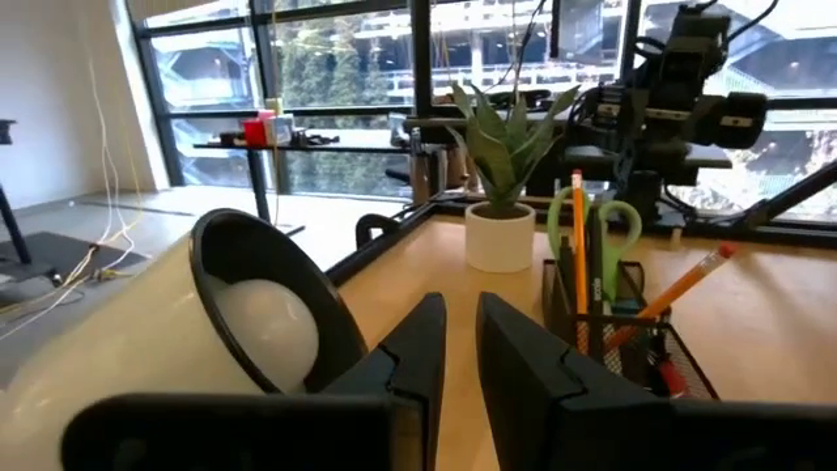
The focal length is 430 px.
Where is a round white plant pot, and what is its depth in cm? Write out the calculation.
Pixel: (498, 237)
Opposite edges: (466, 237), (532, 237)
Apparent size = 532 - 466 = 66 px
True size ≈ 8.9 cm
Distance from the camera = focal length × true size / apparent size = 430 × 8.9 / 66 = 58.0 cm
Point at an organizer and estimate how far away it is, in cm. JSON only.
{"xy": [655, 340], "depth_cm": 34.4}
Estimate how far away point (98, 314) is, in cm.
14.0
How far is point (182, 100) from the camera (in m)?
3.778
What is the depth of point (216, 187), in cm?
398.0
